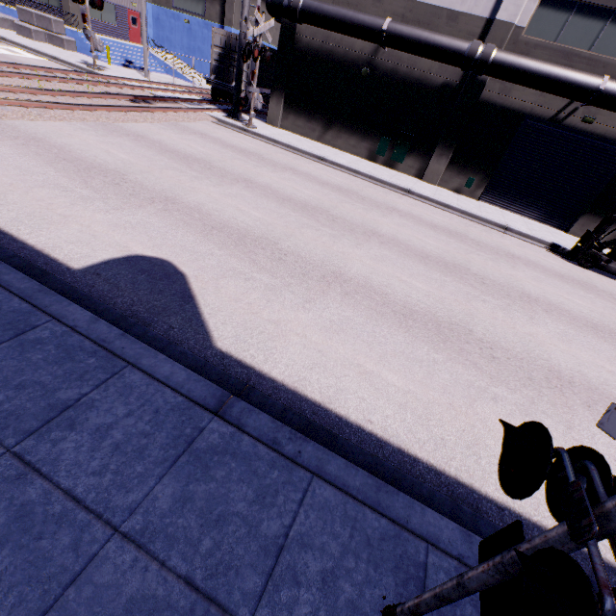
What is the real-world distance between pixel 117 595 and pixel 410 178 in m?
20.4

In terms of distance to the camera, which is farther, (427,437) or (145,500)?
(427,437)

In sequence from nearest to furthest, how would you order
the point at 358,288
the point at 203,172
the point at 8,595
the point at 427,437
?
the point at 8,595, the point at 427,437, the point at 358,288, the point at 203,172

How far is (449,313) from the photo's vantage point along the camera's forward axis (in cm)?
725

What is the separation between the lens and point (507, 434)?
1.60 metres

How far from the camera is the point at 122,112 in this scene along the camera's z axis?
13914mm

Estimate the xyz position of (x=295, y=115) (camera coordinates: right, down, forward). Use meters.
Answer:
(-0.85, -12.57, 20.06)

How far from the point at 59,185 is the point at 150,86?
19.1m

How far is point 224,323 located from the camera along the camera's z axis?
5.05 metres

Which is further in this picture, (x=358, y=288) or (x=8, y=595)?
(x=358, y=288)

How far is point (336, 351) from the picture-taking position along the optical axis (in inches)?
205

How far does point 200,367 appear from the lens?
4.17m

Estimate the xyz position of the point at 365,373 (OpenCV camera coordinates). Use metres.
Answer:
(0.92, 1.06, 4.96)

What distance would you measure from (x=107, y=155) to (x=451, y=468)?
39.5 feet

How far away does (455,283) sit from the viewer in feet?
28.5

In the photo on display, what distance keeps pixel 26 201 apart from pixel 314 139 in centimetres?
1764

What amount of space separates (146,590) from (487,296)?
9078 millimetres

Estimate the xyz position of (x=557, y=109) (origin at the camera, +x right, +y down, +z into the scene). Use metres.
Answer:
(12.27, -9.76, 15.12)

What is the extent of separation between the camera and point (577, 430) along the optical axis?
17.0 ft

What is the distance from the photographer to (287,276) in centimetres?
669

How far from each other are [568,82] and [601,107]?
1901mm

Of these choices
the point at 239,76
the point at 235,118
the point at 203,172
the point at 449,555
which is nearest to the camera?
the point at 449,555

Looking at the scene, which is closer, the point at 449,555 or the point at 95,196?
the point at 449,555
